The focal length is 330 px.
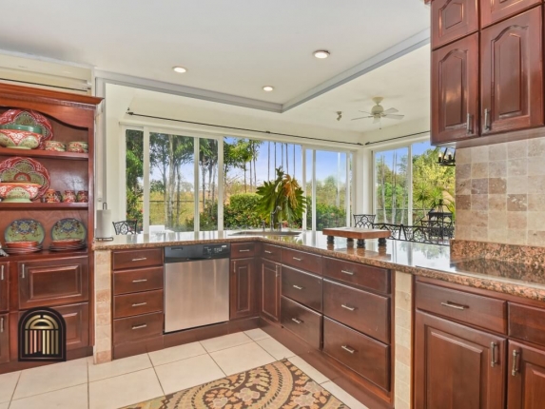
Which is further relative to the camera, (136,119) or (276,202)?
(136,119)

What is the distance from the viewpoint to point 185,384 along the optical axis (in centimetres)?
233

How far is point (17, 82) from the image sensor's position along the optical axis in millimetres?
3380

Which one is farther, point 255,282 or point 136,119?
point 136,119

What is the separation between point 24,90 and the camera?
2.65m

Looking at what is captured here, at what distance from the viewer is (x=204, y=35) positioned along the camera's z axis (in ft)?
9.43

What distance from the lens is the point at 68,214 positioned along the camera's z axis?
3085 mm

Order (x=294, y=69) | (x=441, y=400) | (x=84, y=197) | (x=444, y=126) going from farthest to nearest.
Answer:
1. (x=294, y=69)
2. (x=84, y=197)
3. (x=444, y=126)
4. (x=441, y=400)

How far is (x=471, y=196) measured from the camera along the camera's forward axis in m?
2.10

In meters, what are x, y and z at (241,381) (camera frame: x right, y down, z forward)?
(-0.22, 1.26, 2.35)

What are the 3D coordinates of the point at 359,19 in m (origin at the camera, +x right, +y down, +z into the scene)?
(0.69, -1.47, 2.60)

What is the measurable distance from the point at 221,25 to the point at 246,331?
2796mm

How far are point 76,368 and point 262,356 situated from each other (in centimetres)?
145

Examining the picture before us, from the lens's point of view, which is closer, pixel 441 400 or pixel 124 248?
pixel 441 400

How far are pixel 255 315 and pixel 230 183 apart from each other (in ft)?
10.2

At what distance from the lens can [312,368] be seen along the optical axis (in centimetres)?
252

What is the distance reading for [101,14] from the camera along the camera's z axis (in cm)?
256

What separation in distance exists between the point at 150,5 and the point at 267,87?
1.98 meters

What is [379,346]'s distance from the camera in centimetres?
190

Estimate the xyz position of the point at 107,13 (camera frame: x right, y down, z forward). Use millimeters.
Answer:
(-1254, -1455, 2550)

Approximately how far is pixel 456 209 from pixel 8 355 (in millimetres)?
3424

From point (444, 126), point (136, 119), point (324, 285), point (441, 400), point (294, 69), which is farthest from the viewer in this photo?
point (136, 119)

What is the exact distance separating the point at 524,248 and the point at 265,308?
217 cm
